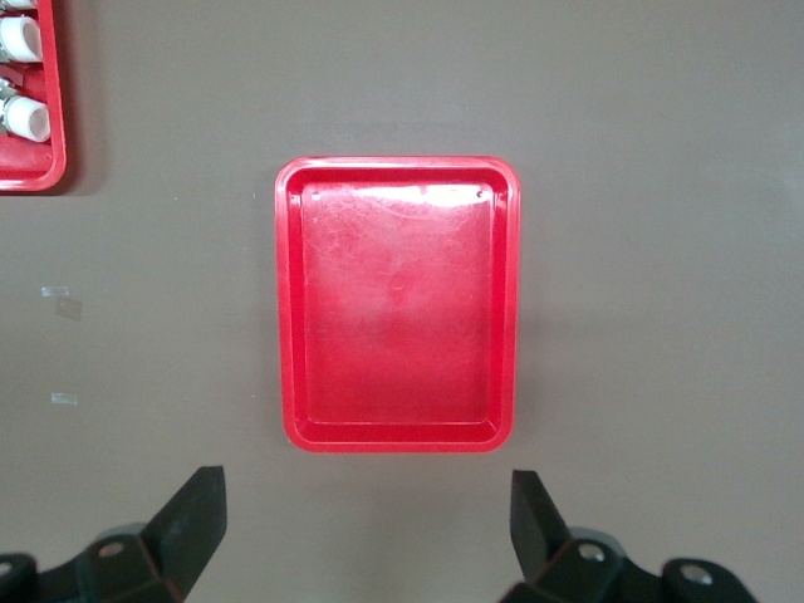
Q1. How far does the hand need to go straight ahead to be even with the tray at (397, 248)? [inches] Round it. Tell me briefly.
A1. Around 16 inches to go.

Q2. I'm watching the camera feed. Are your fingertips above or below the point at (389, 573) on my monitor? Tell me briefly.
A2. In the picture, the fingertips are above the point at (389, 573).

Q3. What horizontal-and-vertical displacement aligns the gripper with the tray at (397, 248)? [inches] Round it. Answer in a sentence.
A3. It needs 0 inches right and 3 inches up.

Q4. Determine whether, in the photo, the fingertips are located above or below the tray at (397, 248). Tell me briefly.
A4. In the photo, the fingertips are below the tray at (397, 248).

